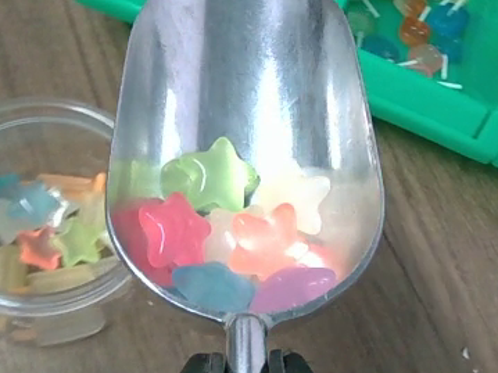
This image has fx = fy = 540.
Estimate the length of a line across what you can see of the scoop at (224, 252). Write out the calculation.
Physical span ≈ 4.9 cm
Endpoints: (117, 252), (372, 252)
Apparent span = 372 − 117 = 255 px
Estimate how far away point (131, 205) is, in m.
0.111
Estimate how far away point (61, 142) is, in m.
0.230
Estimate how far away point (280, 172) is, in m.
0.118
